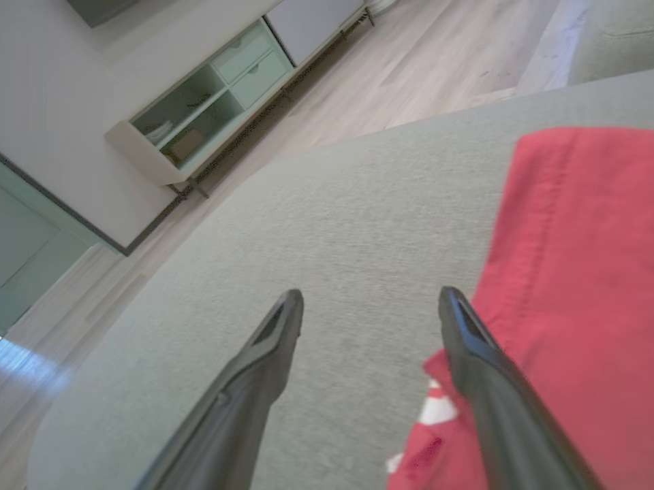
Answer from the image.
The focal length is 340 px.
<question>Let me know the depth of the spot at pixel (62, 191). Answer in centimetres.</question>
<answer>179.9 cm</answer>
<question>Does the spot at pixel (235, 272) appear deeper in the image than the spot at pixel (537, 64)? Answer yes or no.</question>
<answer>no</answer>
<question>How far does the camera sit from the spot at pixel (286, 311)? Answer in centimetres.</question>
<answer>10.0 cm</answer>
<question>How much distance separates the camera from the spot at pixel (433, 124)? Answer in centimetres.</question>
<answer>30.6 cm</answer>
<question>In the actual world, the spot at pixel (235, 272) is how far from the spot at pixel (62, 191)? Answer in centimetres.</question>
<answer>192.9 cm</answer>
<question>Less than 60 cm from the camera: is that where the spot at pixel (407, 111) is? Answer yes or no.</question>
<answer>no</answer>
